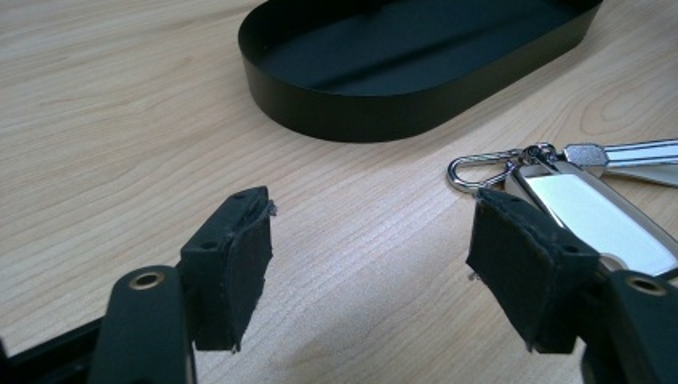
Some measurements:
Which object lies further away from the lens, the spot at pixel <58, 311> or the spot at pixel <576, 332>? Answer in a sentence.
The spot at pixel <58, 311>, it's more distant.

Please report the distance between the lens and the spot at pixel <218, 47>. Tell me briefly.
Close to 26.5 cm.

From where the camera stands, is the spot at pixel <103, 140> or the spot at pixel <520, 215> closer? Tell me briefly.
The spot at pixel <520, 215>, by the look of it.

How far from the camera would you say the spot at pixel <523, 247> is? Tell me briefly.
Roughly 7.5 cm from the viewpoint.

